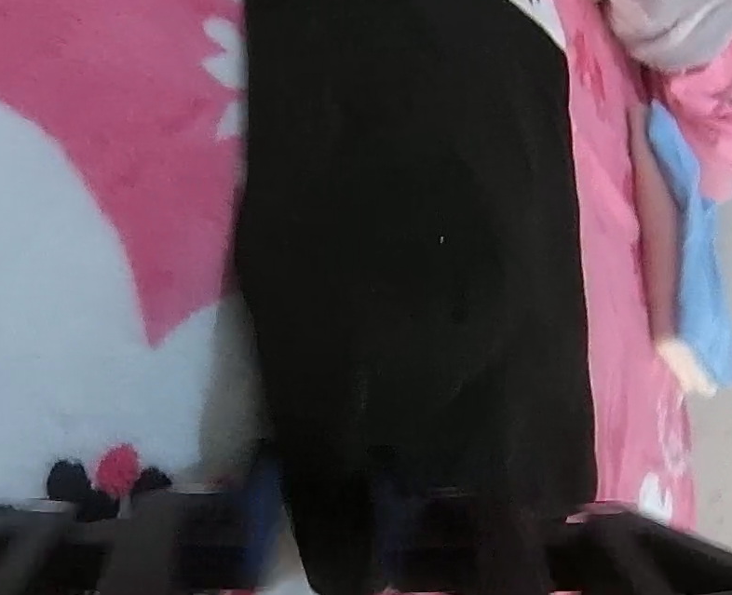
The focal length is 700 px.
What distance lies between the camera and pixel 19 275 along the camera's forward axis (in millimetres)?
121

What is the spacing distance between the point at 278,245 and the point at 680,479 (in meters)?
0.697

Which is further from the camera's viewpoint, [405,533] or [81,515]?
[81,515]

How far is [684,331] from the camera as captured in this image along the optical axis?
0.632m

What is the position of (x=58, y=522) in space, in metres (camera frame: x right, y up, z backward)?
(-0.043, -0.032, -0.088)

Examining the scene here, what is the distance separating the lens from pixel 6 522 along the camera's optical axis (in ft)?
0.280

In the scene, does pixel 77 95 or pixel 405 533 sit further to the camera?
pixel 77 95

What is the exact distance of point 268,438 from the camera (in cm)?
16.8

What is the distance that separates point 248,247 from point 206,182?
0.020 metres

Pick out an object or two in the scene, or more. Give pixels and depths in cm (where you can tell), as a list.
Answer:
- blue cloth (706, 263): 68.7 cm
- long black garment (399, 169)

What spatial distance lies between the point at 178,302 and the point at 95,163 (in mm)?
37

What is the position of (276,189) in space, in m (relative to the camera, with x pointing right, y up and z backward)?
(-0.024, 0.029, -0.182)

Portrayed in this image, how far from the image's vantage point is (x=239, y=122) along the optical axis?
18.0cm

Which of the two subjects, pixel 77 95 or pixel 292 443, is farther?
pixel 292 443

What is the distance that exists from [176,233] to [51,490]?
0.214ft

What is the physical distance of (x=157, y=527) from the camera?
0.089 metres

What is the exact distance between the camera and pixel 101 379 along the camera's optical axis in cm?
13.5

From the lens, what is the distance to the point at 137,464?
0.456 ft
